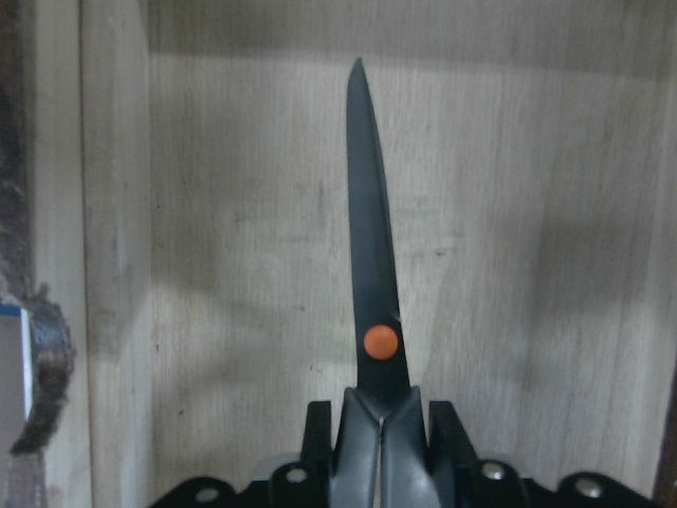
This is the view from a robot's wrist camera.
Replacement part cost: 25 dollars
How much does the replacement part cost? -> 25 dollars
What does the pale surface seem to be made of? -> Wood
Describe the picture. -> A dark gripper holds a pair of closed black scissors with an orange pivot over a pale wooden surface.
i need the depth for the scissors @ (370, 233)
Measure in inches. -> 5.4 in
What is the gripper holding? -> Black scissors
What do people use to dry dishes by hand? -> A dish towel
In this picture, how far from the camera is the spot at (7, 415) in inches? -> 11.4 in
